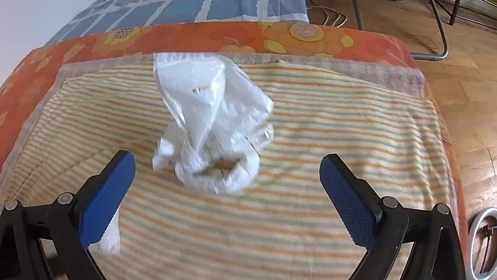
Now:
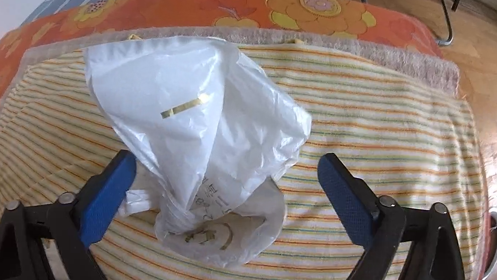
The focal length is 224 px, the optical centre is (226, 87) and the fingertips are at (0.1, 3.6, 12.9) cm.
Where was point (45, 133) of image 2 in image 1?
[87, 127]
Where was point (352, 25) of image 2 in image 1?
[330, 47]
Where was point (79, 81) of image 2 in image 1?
[118, 90]
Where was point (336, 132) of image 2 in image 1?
[304, 121]
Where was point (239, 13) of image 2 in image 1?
[241, 41]
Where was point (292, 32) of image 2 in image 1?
[279, 55]
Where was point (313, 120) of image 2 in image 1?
[287, 112]
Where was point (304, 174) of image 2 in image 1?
[280, 147]
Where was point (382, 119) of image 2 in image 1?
[342, 113]
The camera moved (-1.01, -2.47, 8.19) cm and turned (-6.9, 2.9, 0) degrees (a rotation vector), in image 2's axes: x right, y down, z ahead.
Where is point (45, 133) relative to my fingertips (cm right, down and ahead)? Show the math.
In image 1: (87, 127)
Lens distortion: too large to triangulate
Estimated depth ≈ 17.4 cm
Right of the camera ≈ -19.0 cm
Down from the camera ≈ 4.8 cm
Offset = (right, down, depth) − fingertips = (-19.0, 4.8, 17.4) − (0.1, 3.6, 12.9) = (-19.1, 1.2, 4.5) cm
Is that point where the fingertips would close? no
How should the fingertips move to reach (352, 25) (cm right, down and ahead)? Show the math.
In image 1: (330, 47)
Lens distortion: too large to triangulate
Estimated depth ≈ 25.2 cm
Right of the camera ≈ 16.6 cm
Down from the camera ≈ -8.1 cm
Offset = (right, down, depth) − fingertips = (16.6, -8.1, 25.2) − (0.1, 3.6, 12.9) = (16.5, -11.7, 12.3) cm
Is that point where the fingertips would close? no
